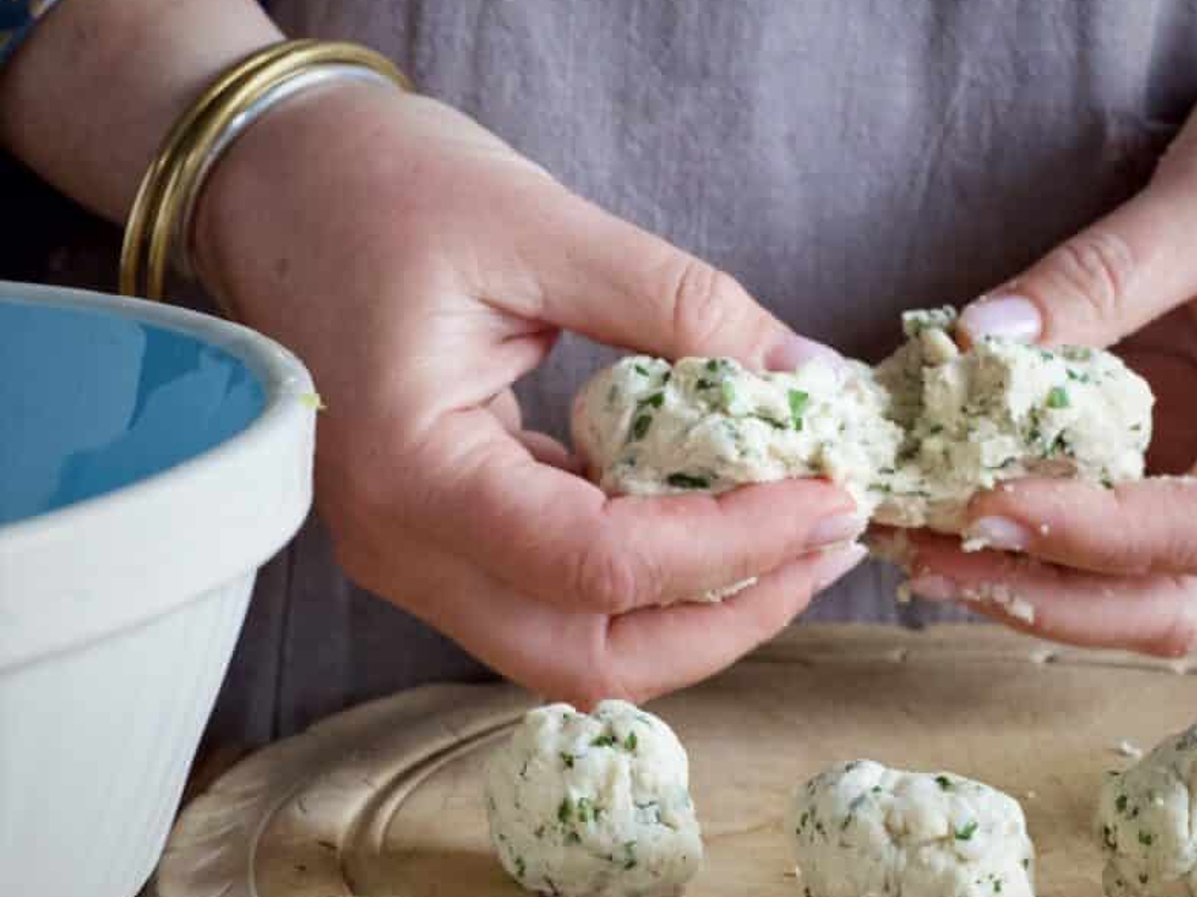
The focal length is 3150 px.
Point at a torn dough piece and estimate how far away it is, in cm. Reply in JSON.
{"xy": [868, 424], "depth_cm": 69.6}
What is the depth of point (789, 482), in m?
0.671
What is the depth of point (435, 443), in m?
0.660
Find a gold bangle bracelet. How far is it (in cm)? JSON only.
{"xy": [216, 135], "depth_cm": 67.8}
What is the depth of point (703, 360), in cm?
66.6
